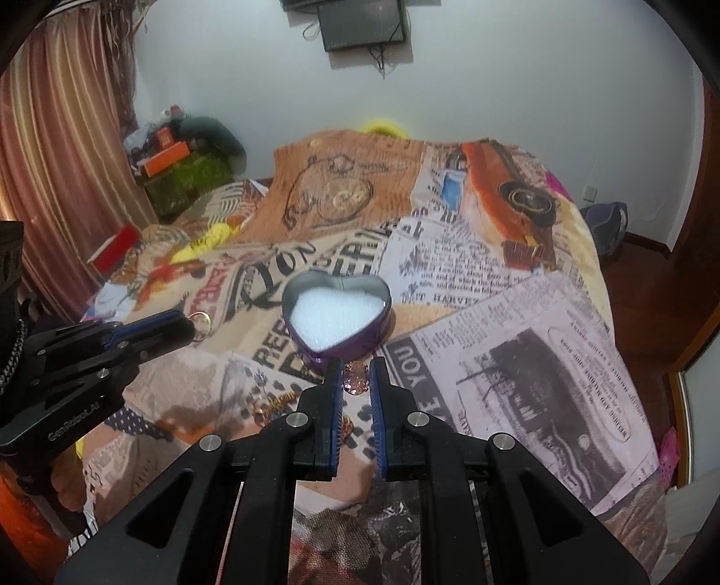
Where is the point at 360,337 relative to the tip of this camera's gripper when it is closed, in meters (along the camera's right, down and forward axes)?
(0.007, -0.004, 0.092)

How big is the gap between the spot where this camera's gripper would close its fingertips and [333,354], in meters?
0.085

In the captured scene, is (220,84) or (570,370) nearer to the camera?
(570,370)

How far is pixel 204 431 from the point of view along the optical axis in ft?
0.583

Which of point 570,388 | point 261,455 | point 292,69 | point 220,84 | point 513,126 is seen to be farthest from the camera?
point 220,84

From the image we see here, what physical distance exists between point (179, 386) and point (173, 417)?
0.053 meters

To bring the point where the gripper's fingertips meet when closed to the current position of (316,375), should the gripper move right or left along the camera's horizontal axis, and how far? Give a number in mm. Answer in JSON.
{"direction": "left", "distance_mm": 31}

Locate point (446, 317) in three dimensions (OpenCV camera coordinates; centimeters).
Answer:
(9.1, 1.9, 25.3)

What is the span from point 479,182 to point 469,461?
668mm

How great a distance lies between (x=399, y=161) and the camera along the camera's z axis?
59.4 cm

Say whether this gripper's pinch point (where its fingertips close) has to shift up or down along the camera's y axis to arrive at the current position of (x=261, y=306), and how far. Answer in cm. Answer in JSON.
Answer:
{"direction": "up", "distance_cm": 2.7}

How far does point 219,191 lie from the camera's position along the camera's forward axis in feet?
3.492

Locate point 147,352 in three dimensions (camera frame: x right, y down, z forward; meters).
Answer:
(-0.108, 0.029, 0.117)

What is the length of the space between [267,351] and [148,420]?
148 mm

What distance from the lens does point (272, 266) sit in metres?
0.371

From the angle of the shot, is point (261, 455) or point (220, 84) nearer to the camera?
point (261, 455)

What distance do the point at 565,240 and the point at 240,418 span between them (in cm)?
63.0

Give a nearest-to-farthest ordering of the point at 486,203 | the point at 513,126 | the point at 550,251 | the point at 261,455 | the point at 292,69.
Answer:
the point at 261,455, the point at 550,251, the point at 486,203, the point at 513,126, the point at 292,69

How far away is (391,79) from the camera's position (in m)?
1.035

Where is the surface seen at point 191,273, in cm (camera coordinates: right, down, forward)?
(-24.4, -3.7, 37.5)

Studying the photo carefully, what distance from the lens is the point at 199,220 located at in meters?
0.995

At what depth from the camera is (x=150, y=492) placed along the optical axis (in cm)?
4.0

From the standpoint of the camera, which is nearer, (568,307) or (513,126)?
(568,307)

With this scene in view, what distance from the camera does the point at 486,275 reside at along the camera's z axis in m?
0.280

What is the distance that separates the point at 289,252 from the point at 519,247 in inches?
16.37

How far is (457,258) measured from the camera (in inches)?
12.11

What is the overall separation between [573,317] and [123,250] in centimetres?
143.8
